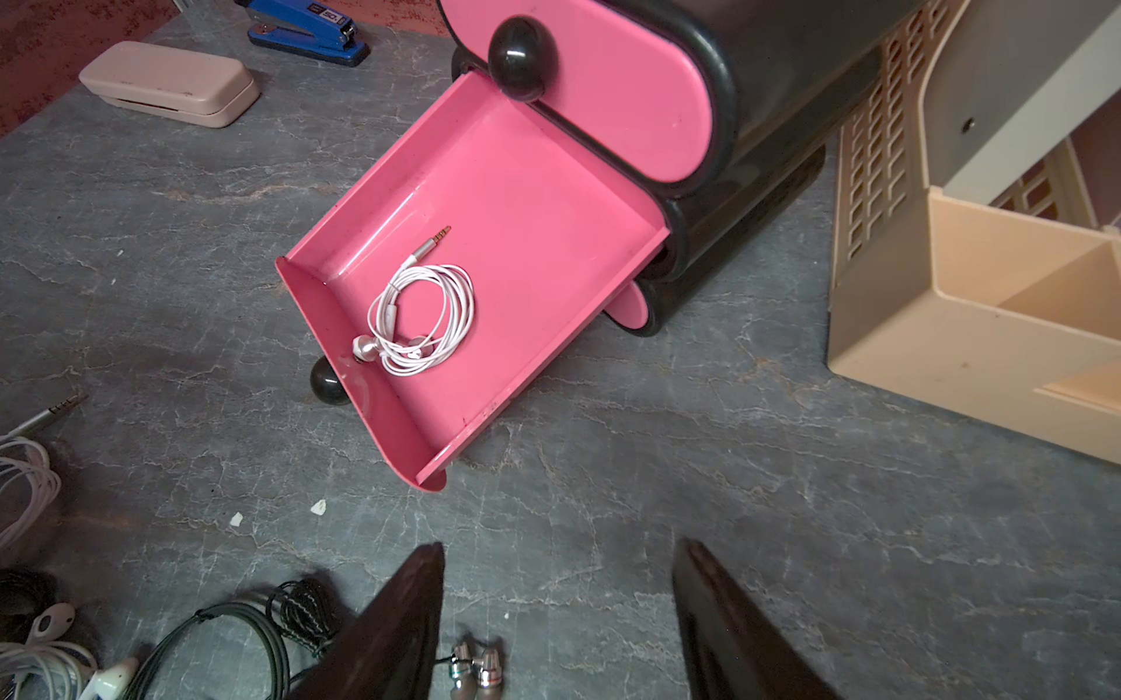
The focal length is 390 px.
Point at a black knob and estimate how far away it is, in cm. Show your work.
Position in the image: (523, 52)
Edges: (488, 54), (555, 63)
Size in the image = √((555 - 488)² + (63 - 54)²) = 68 px
Physical size ≈ 2.9 cm
Distance from the camera = focal length × physical size / size in the image = 390 × 2.9 / 68 = 16.6 cm
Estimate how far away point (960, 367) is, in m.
0.22
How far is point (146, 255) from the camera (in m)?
0.33
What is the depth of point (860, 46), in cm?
17.9
